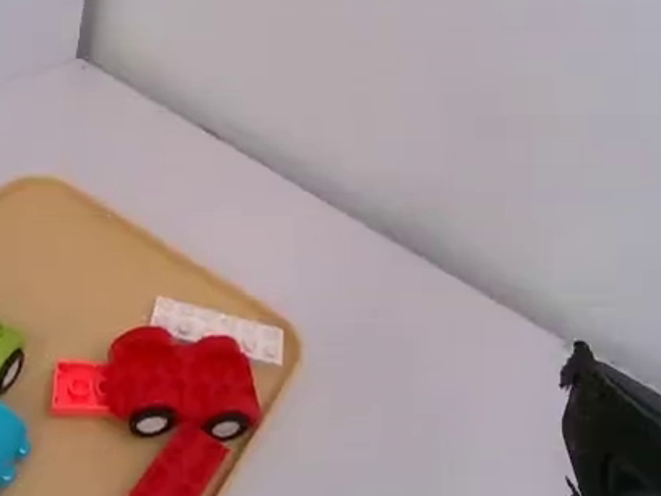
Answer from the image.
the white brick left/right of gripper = left
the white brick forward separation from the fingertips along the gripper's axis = 0.287 meters
